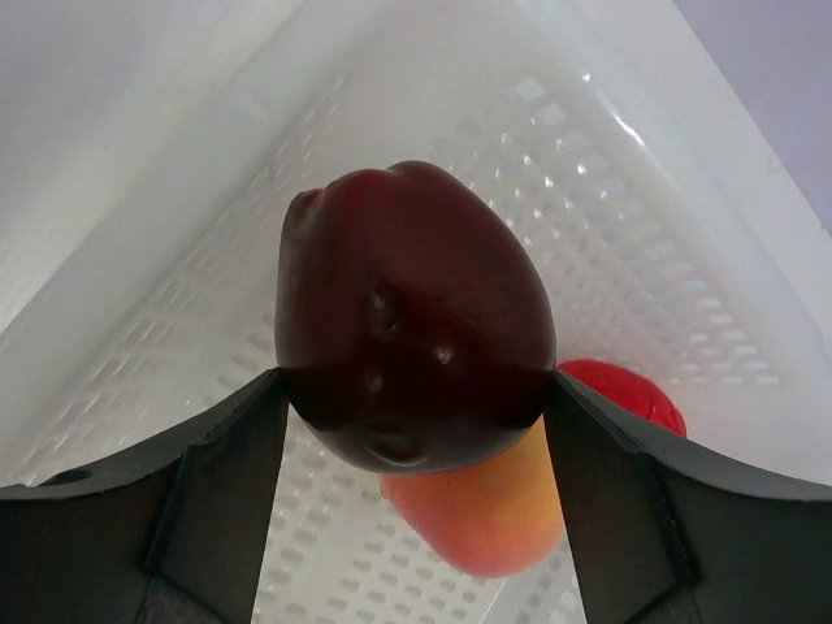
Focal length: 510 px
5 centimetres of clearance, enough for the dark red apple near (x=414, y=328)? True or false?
False
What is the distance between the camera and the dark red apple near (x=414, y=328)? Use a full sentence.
The depth of the dark red apple near (x=414, y=328) is 10.8 centimetres.
